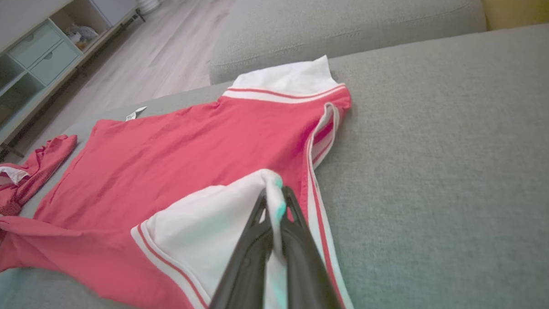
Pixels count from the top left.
Find out if point <482, 104> is farther than 400 mm from the camera
Reply YES or NO. -> NO.
Find out if point <146, 256> is farther than 400 mm from the camera
Reply YES or NO. -> NO.
Find out if point <385, 69> is farther than 500 mm from the camera
Reply YES or NO. -> NO.
Find out if point <215, 23> is farther than 3000 mm from the camera
Reply YES or NO. -> NO.
Find out if point <192, 115> is farther than 200 mm from the camera
Reply YES or NO. -> YES.
